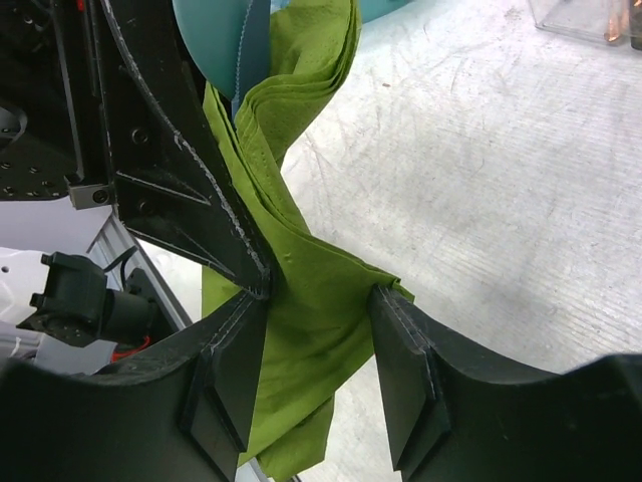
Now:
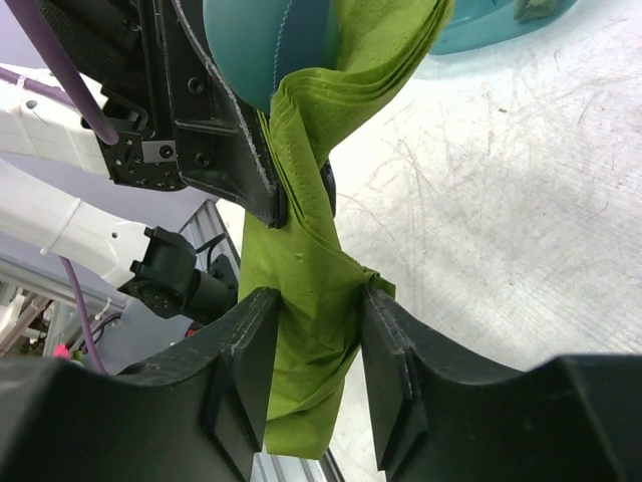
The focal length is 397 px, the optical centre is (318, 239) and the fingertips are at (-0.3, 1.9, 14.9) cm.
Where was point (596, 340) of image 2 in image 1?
[489, 286]
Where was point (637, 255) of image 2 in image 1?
[512, 204]
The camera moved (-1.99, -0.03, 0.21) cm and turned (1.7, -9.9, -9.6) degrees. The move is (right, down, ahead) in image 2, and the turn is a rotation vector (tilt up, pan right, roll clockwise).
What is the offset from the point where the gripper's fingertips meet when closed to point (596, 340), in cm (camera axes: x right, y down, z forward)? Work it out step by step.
Same point in image 1: (489, 286)
Lens distortion: small, but the shift is too small to rely on once the turn is undone
Estimated depth ≈ 25.6 cm
Right of the camera ≈ 18.2 cm
Down from the camera ≈ 6.6 cm
Offset = (right, down, depth) - fingertips = (18.2, 6.6, 25.6) - (-0.3, 1.9, 14.9) = (18.5, 4.7, 10.7) cm
Between the fingers? no
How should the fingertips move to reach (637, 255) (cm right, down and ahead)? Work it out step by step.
Same point in image 1: (512, 204)
Lens distortion: small, but the shift is too small to rely on once the turn is undone
Estimated depth ≈ 26.5 cm
Right of the camera ≈ 21.6 cm
Down from the camera ≈ 1.1 cm
Offset = (right, down, depth) - fingertips = (21.6, 1.1, 26.5) - (-0.3, 1.9, 14.9) = (21.9, -0.8, 11.6) cm
Between the fingers? no
